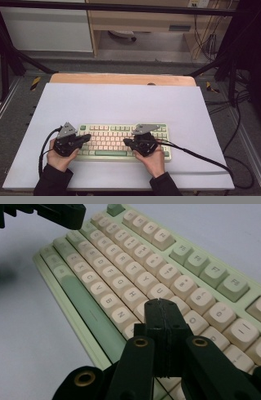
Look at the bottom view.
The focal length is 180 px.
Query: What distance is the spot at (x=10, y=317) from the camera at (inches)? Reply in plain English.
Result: The spot at (x=10, y=317) has a depth from the camera of 8 in.
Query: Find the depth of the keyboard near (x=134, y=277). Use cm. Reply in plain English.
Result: From where the picture was taken, the keyboard near (x=134, y=277) is about 17 cm away.
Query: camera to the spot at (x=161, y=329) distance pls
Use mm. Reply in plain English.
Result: Looking through the camera, the spot at (x=161, y=329) is about 70 mm away.
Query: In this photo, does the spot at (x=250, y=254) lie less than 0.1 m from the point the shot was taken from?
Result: no
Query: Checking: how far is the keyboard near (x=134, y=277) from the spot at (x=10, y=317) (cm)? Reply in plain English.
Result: Between the keyboard near (x=134, y=277) and the spot at (x=10, y=317), the distance is 15 cm.
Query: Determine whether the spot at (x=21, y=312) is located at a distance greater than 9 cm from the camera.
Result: yes
